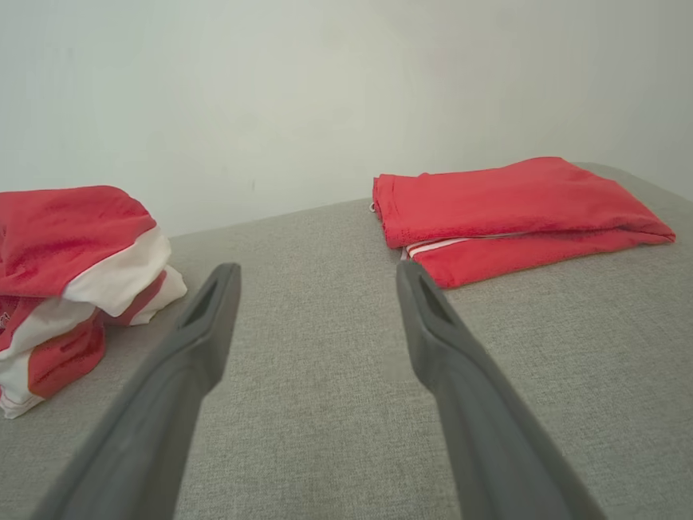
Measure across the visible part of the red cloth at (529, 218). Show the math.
Real size ≈ 20.7 cm
Edge pixels: (384, 234), (644, 206)
Size in pixels = √((644 - 384)² + (234 - 206)²) = 262 px
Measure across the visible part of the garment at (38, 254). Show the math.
Real size ≈ 12.9 cm
Edge pixels: (0, 193), (102, 354)
Size in pixels = √((102 - 0)² + (354 - 193)²) = 191 px
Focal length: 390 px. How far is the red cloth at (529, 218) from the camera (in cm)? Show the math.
Depth = focal length × real size / size in pixels = 390 × 20.7 / 262 = 30.8 cm
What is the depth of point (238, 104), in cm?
57.1
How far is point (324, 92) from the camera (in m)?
0.566
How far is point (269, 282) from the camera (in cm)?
33.0
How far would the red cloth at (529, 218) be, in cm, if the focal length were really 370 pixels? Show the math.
Depth = focal length × real size / size in pixels = 370 × 20.7 / 262 = 29.2 cm
